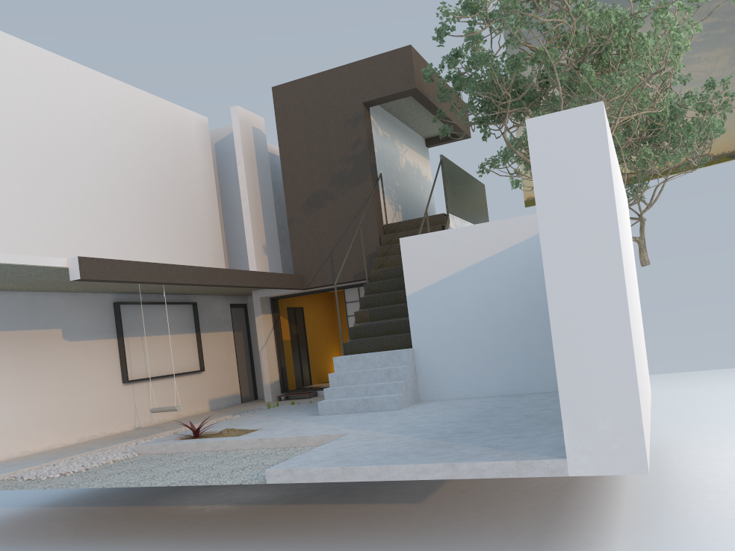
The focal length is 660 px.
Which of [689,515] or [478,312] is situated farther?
[478,312]

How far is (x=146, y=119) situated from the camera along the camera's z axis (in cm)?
1189

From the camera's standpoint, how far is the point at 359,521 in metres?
6.00

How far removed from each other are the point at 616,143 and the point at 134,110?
10026 mm

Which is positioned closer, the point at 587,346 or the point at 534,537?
the point at 587,346

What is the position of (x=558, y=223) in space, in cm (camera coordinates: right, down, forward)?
(124, -33, 432)

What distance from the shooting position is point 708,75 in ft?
64.3

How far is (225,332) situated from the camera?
510 inches

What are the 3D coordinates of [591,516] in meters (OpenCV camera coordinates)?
(1.87, 2.00, 5.34)

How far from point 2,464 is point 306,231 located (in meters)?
6.19

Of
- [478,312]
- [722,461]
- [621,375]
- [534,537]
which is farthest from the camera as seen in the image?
[478,312]

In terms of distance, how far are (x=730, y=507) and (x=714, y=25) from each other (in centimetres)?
1832

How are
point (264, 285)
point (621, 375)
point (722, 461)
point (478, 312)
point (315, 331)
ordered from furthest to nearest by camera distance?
point (315, 331) → point (264, 285) → point (478, 312) → point (722, 461) → point (621, 375)

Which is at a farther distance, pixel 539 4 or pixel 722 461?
pixel 539 4

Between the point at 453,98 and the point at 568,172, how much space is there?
32.3 feet

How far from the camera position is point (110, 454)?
7807 millimetres

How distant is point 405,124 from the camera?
45.1ft

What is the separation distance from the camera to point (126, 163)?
36.8 ft

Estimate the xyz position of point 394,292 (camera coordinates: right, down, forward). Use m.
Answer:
(0.43, 0.27, 10.30)

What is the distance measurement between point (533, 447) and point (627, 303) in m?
1.31

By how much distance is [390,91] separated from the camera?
37.8 ft

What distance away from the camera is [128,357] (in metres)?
10.5

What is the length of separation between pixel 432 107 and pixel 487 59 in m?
3.24
